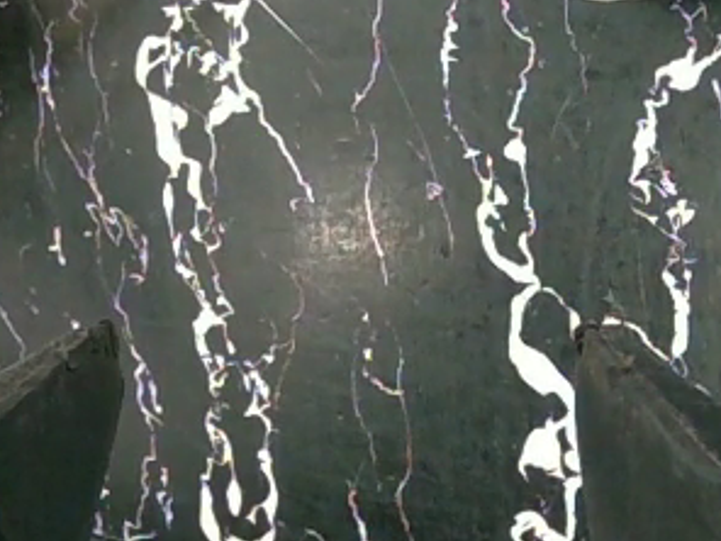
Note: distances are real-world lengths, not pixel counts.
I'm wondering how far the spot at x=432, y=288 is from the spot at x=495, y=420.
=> 4.8 centimeters
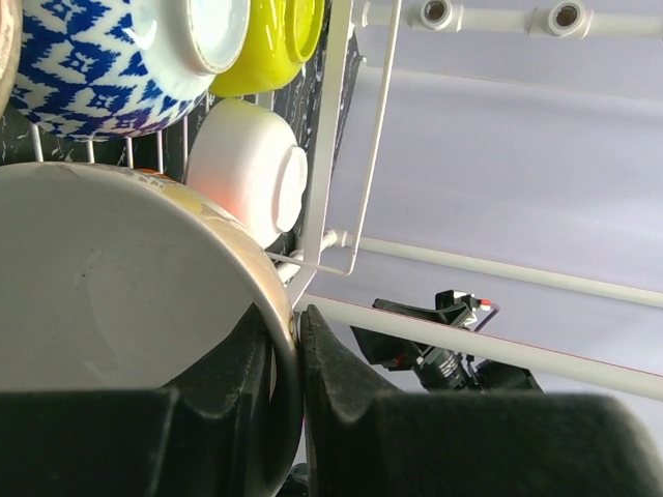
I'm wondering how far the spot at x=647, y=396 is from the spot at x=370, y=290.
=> 51.1 centimeters
